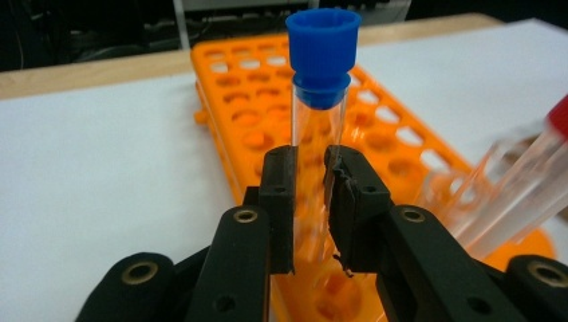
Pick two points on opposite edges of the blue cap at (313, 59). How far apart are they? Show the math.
True size ≈ 1.4 cm
Edge pixels: (291, 59), (354, 59)
Size in the image = 354 − 291 = 63 px
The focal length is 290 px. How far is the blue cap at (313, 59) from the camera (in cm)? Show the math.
Depth = focal length × true size ÷ size in the image = 290 × 1.4 ÷ 63 = 6.4 cm
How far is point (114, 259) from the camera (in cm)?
16.1
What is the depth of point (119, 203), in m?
0.187
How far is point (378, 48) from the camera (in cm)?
37.7
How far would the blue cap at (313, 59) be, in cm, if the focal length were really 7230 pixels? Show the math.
Depth = focal length × true size ÷ size in the image = 7230 × 1.4 ÷ 63 = 160.7 cm
